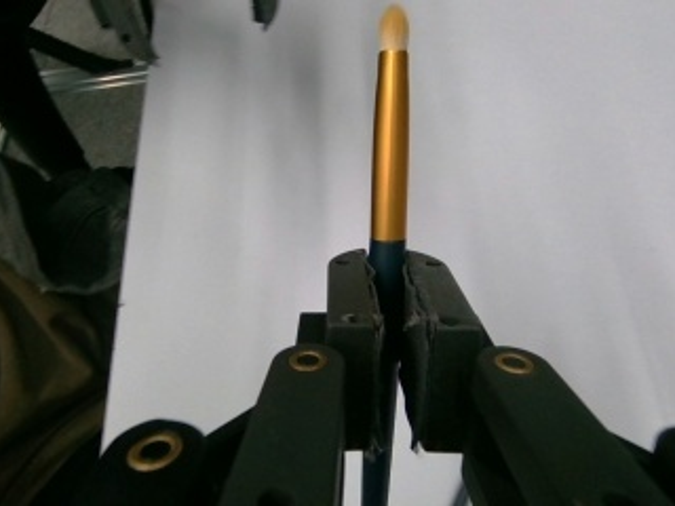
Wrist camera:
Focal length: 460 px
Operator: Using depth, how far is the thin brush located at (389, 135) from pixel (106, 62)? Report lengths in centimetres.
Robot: 135.4 centimeters
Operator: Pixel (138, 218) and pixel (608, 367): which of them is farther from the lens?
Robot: pixel (138, 218)
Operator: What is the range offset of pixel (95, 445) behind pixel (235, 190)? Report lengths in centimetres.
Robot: 5.7 centimeters
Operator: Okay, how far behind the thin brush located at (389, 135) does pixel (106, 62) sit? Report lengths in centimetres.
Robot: 110.7 centimeters
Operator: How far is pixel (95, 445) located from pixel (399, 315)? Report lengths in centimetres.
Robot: 35.2 centimeters
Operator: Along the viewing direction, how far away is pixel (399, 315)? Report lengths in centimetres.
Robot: 9.1 centimeters
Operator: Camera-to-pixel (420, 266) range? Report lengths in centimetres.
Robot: 9.3 centimeters
